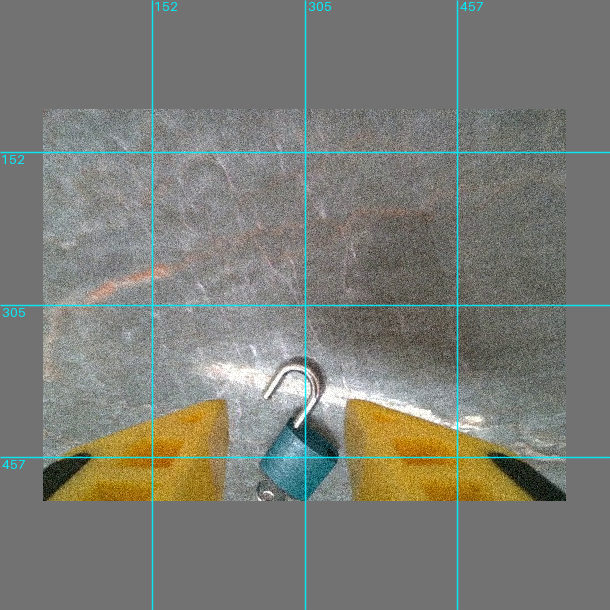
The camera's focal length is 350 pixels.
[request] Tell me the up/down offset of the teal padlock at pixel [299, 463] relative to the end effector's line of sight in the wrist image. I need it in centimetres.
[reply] Down by 4.9 centimeters
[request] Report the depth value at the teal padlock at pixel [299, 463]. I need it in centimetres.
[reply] 13.4 centimeters
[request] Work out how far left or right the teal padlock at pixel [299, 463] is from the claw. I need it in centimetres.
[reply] Right by 0.5 centimeters
